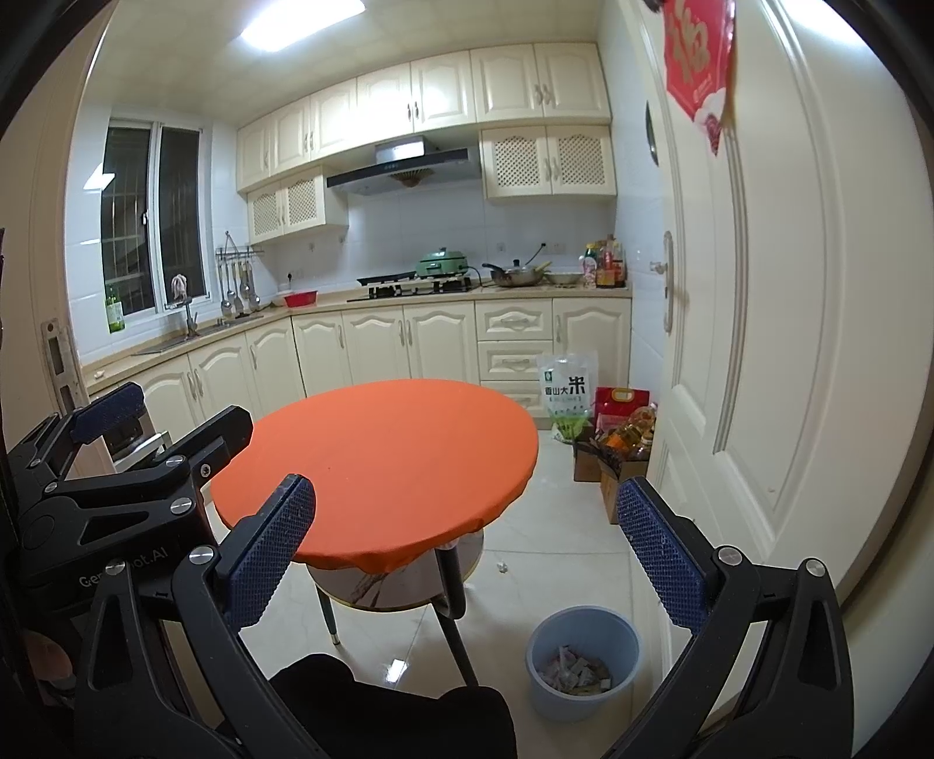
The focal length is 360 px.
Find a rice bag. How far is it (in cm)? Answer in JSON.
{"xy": [566, 392], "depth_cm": 177.1}
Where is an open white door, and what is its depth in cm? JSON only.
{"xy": [758, 349], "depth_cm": 36.8}
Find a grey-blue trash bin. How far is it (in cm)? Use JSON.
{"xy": [584, 662], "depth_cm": 63.5}
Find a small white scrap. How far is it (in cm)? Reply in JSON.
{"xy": [501, 566], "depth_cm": 110.1}
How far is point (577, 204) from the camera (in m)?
1.984
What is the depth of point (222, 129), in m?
1.769
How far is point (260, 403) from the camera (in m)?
1.834
